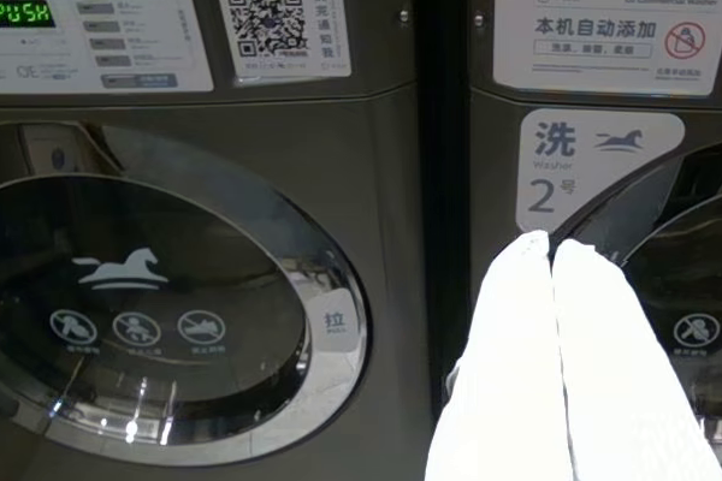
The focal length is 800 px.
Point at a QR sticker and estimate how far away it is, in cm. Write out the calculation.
Location: (288, 34)
Opposite edges: (227, 31), (345, 25)
Size in the image = √((345 − 227)² + (31 − 25)²) = 118 px
True size ≈ 9.8 cm
Distance from the camera = focal length × true size / size in the image = 800 × 9.8 / 118 = 66.4 cm
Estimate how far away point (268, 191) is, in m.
0.792
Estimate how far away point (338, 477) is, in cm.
117.3
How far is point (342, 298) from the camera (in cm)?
90.6
